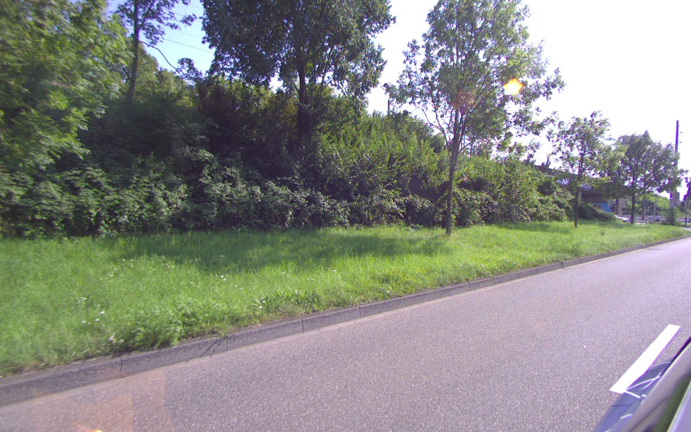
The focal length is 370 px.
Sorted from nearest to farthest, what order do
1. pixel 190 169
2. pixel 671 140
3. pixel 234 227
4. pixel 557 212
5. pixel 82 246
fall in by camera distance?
pixel 82 246
pixel 234 227
pixel 190 169
pixel 557 212
pixel 671 140

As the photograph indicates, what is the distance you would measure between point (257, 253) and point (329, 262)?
5.60ft

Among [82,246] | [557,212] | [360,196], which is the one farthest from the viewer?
[557,212]

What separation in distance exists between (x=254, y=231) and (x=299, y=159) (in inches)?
241

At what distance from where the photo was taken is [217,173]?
41.2 feet

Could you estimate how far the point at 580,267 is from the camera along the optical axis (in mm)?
10309

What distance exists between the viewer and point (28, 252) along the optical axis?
22.7 feet

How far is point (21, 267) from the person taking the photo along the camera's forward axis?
19.7ft

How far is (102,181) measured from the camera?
9741 mm

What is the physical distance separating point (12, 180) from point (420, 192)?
15751mm

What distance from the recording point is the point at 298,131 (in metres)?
16.6

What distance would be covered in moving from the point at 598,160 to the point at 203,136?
25.7 metres

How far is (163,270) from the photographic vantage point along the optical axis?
6.59m

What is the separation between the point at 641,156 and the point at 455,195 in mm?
25107

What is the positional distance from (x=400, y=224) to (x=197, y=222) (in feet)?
28.3

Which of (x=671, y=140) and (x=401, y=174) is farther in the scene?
(x=671, y=140)

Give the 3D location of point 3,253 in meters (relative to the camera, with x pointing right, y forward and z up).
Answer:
(-6.66, 7.07, -0.70)

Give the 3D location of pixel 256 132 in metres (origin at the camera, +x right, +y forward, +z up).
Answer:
(-3.71, 15.22, 3.36)

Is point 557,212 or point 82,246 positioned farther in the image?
point 557,212

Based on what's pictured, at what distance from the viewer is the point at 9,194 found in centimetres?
842

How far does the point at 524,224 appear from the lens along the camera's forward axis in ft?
68.7

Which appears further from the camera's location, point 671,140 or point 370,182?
point 671,140

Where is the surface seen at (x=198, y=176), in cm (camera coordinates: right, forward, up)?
(-521, 1292, 136)
